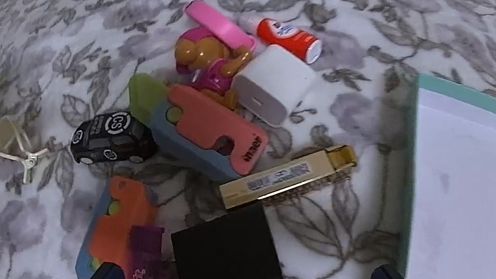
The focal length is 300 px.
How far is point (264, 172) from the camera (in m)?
0.164
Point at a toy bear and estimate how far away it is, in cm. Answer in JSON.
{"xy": [206, 56], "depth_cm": 19.7}
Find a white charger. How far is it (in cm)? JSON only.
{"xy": [273, 84], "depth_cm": 17.6}
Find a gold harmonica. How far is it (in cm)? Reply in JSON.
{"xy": [288, 176], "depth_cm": 16.1}
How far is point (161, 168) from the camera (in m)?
0.195
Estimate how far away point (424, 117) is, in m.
0.187
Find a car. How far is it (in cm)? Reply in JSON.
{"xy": [112, 138], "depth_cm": 18.1}
